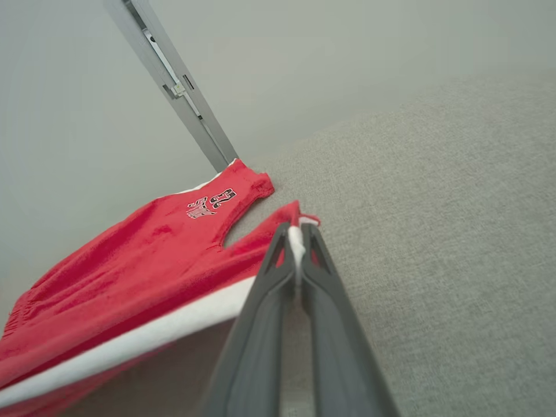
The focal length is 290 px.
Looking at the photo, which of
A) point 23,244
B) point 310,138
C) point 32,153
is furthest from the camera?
point 23,244

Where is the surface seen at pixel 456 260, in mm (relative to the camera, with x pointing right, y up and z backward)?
(112, -33, -175)

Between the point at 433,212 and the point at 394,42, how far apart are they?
1.905 feet

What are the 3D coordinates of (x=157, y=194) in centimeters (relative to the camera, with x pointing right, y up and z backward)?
(-34.4, 4.1, -82.8)

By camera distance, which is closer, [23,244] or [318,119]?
[318,119]

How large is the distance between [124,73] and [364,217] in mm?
674

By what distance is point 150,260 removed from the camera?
0.908 feet

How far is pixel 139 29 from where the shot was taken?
60.8cm

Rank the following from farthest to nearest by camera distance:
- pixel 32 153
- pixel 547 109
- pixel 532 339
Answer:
pixel 32 153, pixel 547 109, pixel 532 339

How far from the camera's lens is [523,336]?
5.21 inches

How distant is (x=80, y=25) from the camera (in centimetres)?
59.9

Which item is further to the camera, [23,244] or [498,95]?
[23,244]

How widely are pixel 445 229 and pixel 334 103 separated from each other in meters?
0.573

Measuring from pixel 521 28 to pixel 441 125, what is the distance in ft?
1.943

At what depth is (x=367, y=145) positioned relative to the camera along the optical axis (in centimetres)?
32.0

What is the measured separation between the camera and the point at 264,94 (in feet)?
2.250

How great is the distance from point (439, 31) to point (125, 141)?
31.27 inches

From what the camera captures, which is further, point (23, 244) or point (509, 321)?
point (23, 244)

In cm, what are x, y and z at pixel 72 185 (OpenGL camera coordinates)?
(-57.5, 6.4, -80.8)

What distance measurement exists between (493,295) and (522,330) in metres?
0.021

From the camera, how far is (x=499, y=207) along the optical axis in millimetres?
190

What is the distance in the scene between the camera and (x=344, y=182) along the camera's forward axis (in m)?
0.279

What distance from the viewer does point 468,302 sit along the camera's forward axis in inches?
6.10
